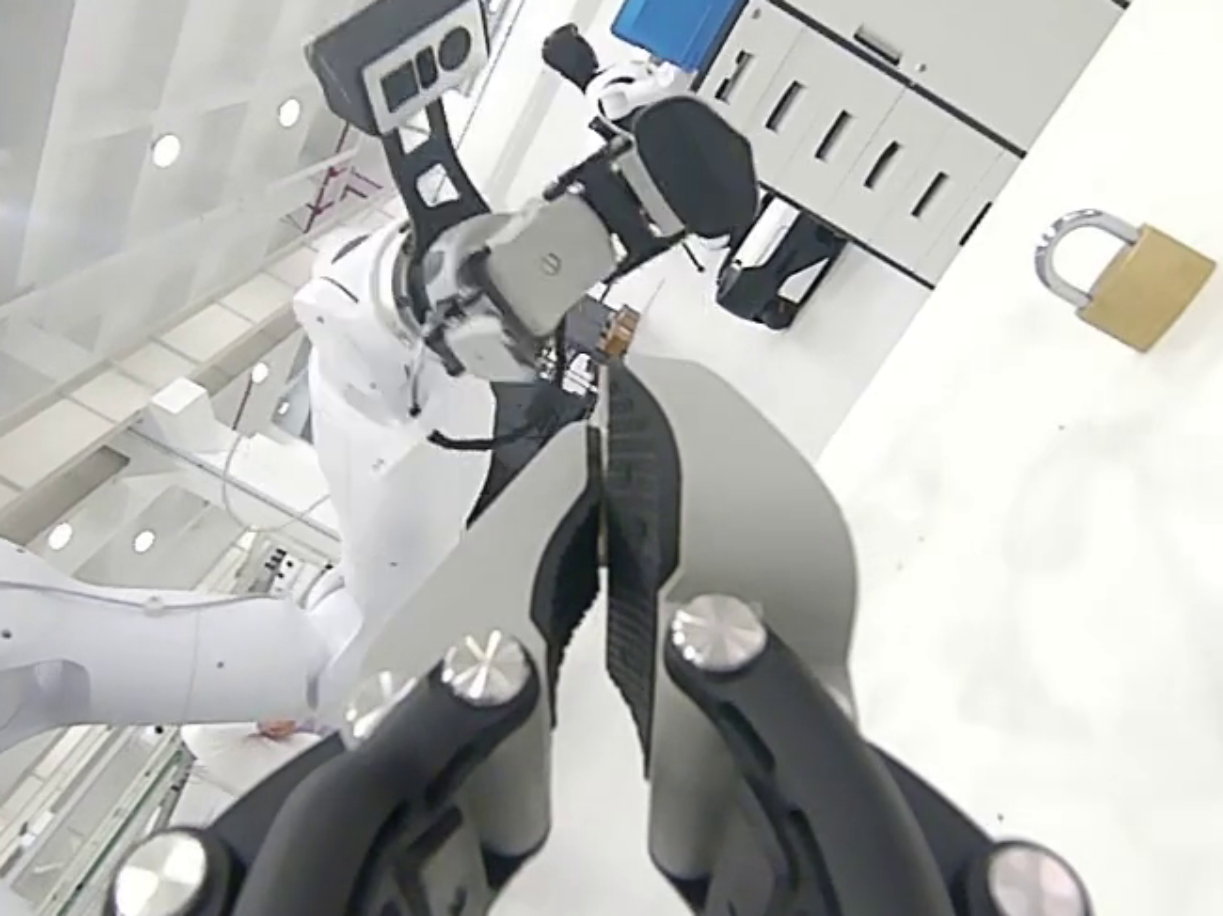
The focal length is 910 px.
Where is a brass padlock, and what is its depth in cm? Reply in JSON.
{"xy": [1139, 296], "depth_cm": 35.9}
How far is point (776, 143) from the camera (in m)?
1.789
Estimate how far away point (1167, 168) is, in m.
0.417
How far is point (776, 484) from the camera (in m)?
0.094
